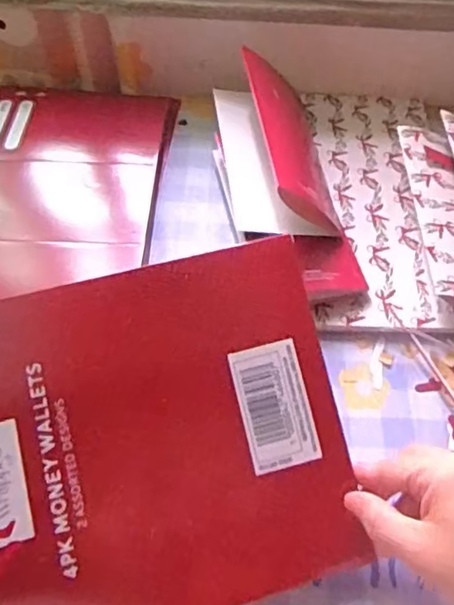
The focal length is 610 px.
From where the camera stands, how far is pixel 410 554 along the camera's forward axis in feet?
1.013

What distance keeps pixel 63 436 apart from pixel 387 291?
0.253m

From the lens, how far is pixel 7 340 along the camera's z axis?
35.4 centimetres

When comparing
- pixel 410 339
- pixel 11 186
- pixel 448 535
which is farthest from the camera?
pixel 11 186

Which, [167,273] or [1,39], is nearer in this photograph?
[167,273]

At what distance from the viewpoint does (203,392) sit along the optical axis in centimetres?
36.6

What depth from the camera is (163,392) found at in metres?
0.364

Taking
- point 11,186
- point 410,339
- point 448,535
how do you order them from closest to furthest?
point 448,535 < point 410,339 < point 11,186

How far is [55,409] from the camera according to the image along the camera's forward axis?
1.163 ft

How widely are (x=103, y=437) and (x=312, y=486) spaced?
0.122 m

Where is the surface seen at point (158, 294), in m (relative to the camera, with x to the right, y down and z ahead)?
(-0.040, -0.006, 0.368)

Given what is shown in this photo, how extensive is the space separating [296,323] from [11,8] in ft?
1.319

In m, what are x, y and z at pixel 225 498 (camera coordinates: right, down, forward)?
(0.000, 0.109, 0.361)

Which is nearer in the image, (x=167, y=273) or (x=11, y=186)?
(x=167, y=273)

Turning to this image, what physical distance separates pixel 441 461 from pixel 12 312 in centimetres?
24.6

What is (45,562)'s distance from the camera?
345mm

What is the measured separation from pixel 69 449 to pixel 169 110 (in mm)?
349

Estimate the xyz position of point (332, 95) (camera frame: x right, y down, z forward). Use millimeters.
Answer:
(106, -209, 587)

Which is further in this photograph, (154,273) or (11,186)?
(11,186)

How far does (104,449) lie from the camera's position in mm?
356

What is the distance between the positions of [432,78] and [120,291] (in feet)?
1.303

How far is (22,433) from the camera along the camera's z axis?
1.150 feet

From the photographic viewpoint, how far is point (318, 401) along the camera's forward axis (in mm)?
368
